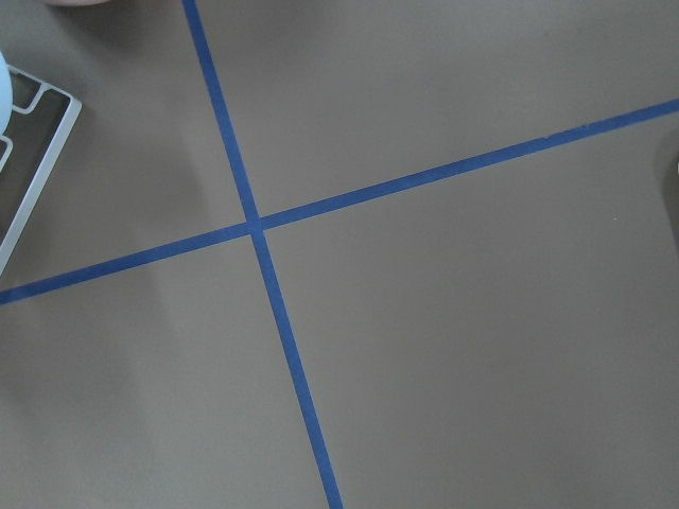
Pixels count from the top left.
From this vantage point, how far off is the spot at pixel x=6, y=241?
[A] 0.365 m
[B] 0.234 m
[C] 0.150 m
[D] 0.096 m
[A] 0.365 m
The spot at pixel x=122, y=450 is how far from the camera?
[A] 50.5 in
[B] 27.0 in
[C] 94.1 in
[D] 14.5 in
[D] 14.5 in
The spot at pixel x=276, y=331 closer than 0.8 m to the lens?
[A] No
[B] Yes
[B] Yes
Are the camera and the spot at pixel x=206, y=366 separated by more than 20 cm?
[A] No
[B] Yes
[B] Yes
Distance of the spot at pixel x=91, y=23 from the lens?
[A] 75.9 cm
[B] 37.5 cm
[B] 37.5 cm
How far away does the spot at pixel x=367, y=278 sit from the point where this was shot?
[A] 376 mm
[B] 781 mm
[A] 376 mm
